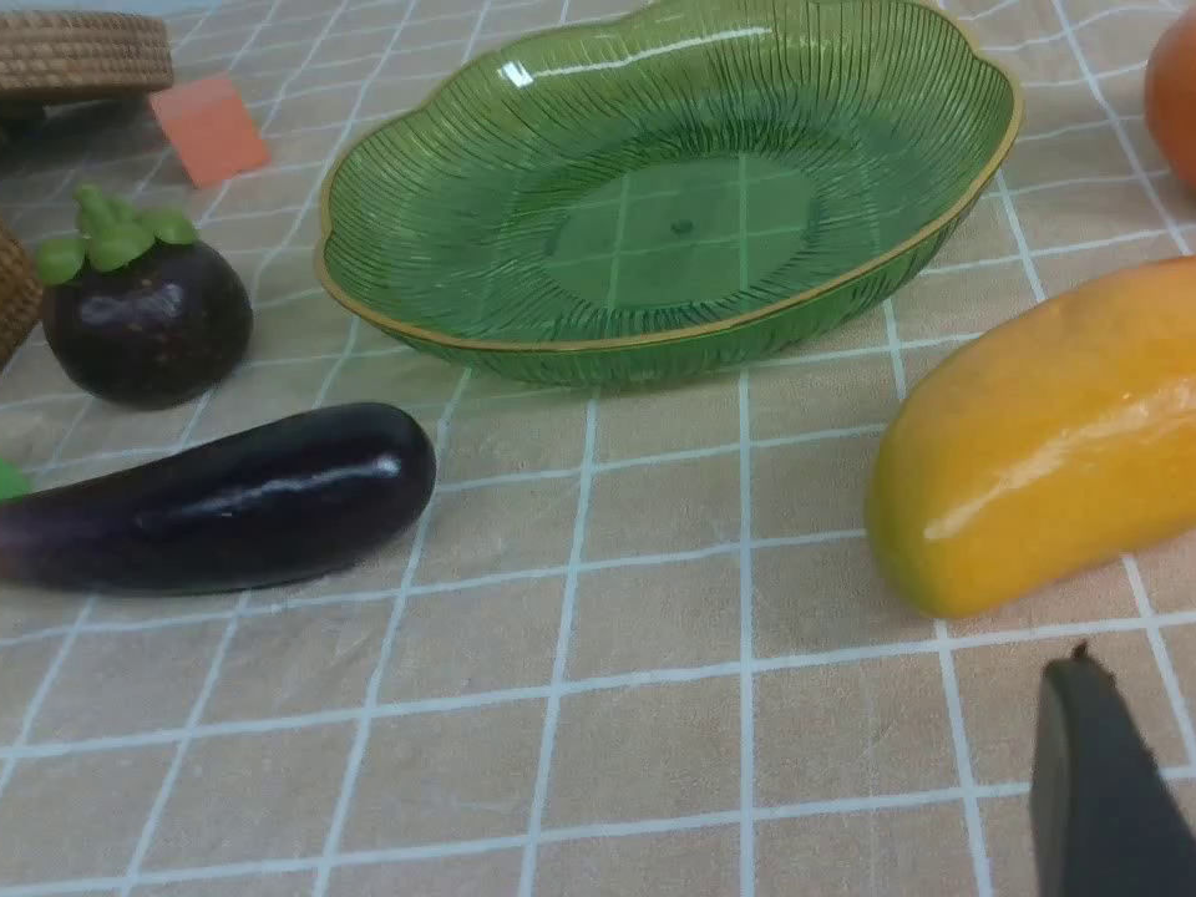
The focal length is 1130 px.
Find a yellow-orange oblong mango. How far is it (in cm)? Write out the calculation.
Position in the image: (1091, 431)
Endpoints: (1034, 309), (1131, 550)
Span in the image = sqrt((1131 - 1034)^2 + (550 - 309)^2) = 260 px
Physical span ≈ 6.0 cm
Depth = focal length * physical span / span in the image = 1130 * 6.0 / 260 = 26.1 cm
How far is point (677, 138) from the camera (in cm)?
47.6
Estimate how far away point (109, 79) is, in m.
0.514
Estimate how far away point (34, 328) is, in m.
0.457
